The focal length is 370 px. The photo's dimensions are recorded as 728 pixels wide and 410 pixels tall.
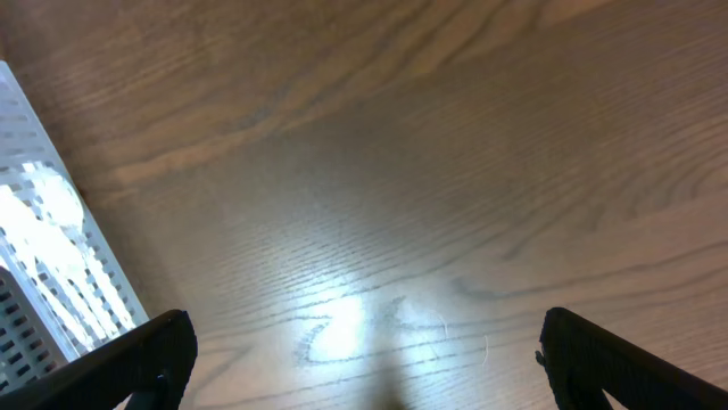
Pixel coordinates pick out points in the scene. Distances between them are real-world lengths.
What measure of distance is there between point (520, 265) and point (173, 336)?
1.034 feet

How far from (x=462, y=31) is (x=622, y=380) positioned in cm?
27.9

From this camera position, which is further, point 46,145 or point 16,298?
point 16,298

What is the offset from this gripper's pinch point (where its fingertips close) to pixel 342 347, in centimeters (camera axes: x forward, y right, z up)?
(27.1, -1.7, -10.8)

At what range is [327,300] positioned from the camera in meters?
0.353

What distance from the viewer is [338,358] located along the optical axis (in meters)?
0.369

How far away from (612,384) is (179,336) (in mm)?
94

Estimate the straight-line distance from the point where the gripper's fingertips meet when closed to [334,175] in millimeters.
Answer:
235

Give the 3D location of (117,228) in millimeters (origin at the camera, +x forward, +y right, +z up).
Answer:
(342, -227, -23)

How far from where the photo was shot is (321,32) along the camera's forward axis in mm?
292

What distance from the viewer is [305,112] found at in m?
0.309

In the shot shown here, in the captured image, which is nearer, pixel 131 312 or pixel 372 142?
pixel 372 142

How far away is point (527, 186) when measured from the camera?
0.317 metres

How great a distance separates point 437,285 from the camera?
344 mm

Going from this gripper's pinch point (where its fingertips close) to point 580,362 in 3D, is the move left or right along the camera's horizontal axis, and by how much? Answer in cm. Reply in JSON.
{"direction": "right", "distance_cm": 4.8}

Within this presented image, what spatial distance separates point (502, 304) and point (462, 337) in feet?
0.165

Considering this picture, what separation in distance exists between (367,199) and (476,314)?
0.153 metres

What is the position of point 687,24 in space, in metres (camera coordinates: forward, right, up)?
(0.281, 0.250, 0.137)

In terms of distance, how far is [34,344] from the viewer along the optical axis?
13.58 inches

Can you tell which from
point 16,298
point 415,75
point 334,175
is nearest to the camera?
point 415,75

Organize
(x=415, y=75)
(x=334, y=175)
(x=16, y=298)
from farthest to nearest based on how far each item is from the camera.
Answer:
1. (x=16, y=298)
2. (x=334, y=175)
3. (x=415, y=75)

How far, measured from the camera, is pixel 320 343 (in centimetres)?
36.5

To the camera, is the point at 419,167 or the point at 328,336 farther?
the point at 328,336

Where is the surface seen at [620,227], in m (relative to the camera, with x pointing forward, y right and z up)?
(0.323, 0.230, -0.021)

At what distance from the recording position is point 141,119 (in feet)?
1.034

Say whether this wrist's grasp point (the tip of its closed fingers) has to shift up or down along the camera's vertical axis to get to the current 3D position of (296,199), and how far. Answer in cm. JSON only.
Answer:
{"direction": "up", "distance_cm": 3.8}

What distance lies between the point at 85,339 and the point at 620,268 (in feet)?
1.636
